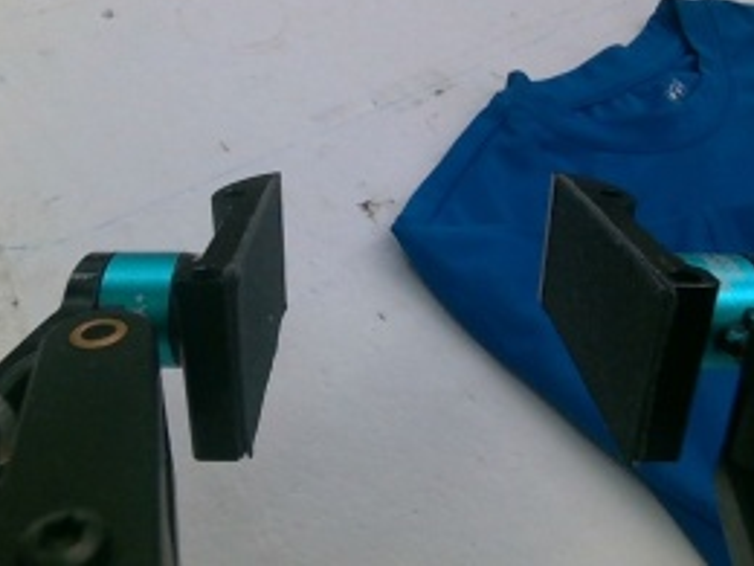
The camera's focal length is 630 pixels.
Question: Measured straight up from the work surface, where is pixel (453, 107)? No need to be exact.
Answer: 0 centimetres

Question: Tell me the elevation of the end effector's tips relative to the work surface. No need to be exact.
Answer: 8 centimetres

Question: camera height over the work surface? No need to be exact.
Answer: 16 centimetres

